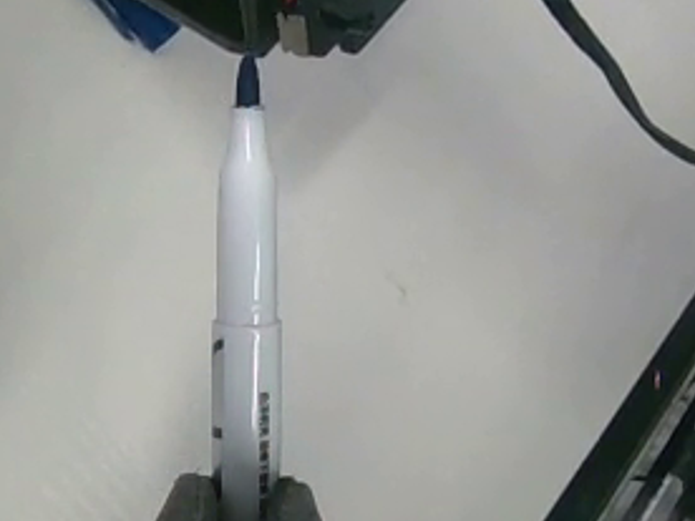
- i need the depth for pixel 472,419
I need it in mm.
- 319 mm
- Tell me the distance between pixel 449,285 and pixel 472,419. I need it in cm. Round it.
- 4 cm
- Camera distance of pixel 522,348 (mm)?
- 340 mm
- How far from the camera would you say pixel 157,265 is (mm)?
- 261 mm
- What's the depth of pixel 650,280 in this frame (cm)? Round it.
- 39 cm
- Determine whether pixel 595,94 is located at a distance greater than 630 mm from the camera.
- no
